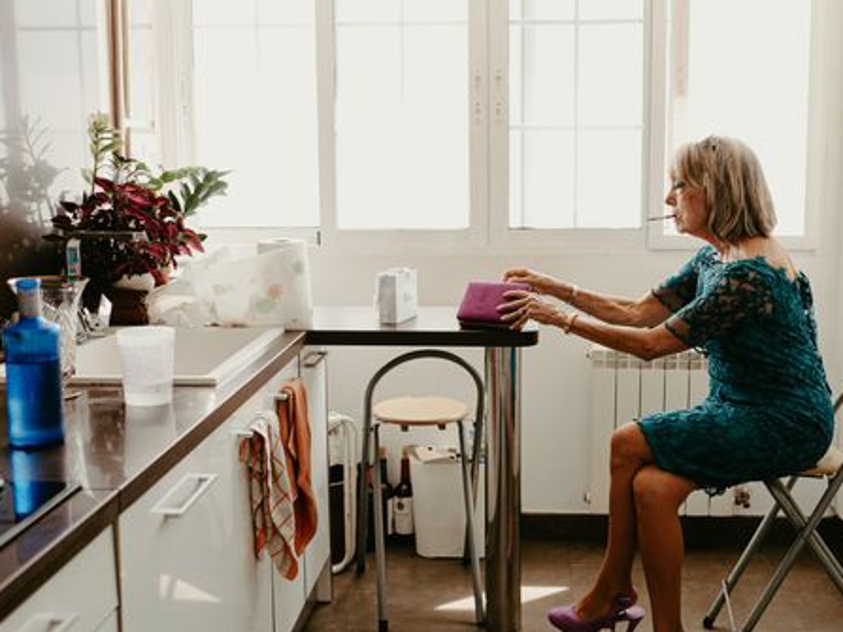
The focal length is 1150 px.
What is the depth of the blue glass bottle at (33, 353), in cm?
185.6
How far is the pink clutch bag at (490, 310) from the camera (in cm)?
307.4
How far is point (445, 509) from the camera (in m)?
3.865
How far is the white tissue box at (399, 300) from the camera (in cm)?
314.8
